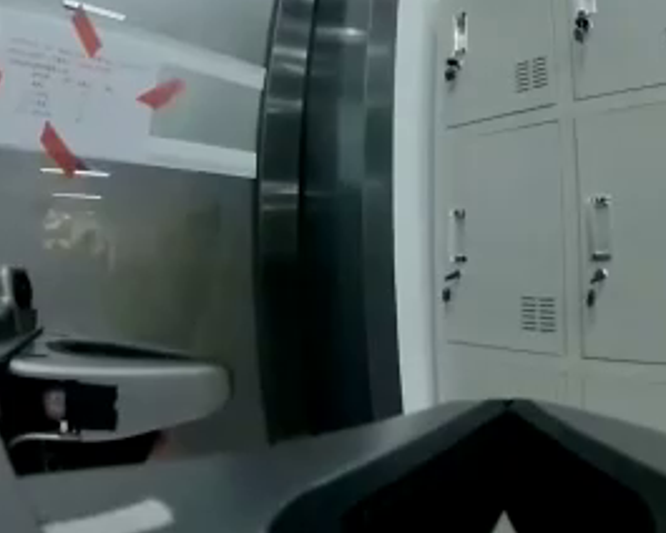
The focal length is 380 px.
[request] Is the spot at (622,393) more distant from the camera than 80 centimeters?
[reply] no
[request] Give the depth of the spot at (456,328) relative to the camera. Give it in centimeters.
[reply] about 73.8 centimeters
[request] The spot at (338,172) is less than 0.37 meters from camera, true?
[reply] no
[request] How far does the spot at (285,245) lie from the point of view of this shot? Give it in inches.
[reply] about 33.2 inches
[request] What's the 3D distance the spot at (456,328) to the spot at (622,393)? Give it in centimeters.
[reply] about 34.4 centimeters
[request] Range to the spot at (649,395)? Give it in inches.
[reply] about 16.9 inches
